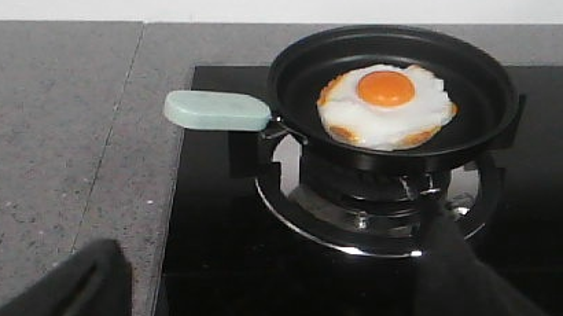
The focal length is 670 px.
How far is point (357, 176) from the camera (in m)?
0.447
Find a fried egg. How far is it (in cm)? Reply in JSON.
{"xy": [378, 106], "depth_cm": 44.9}
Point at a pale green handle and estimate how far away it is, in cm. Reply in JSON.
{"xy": [192, 109], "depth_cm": 36.6}
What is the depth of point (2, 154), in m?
0.521
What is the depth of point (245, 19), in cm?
71.3
